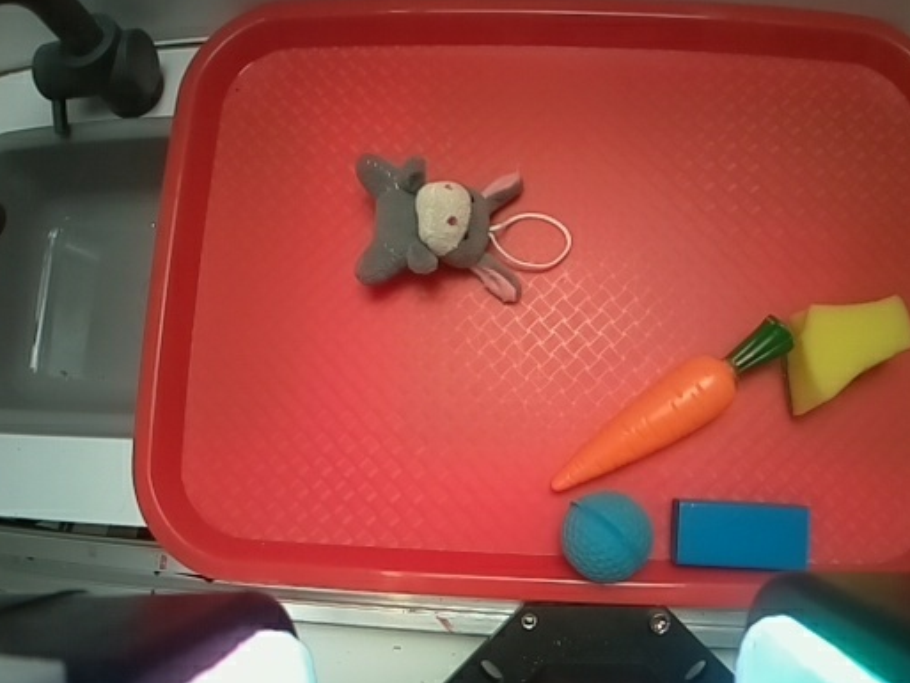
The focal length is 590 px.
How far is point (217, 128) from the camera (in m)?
0.31
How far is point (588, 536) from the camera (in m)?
0.25
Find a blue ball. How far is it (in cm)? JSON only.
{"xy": [609, 536], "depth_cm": 24.9}
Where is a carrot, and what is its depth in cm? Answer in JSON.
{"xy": [655, 416], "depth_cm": 27.4}
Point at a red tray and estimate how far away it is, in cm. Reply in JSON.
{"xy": [321, 497], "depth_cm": 29.2}
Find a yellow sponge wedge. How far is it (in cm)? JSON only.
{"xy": [847, 343], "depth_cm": 25.7}
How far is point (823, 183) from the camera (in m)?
0.30
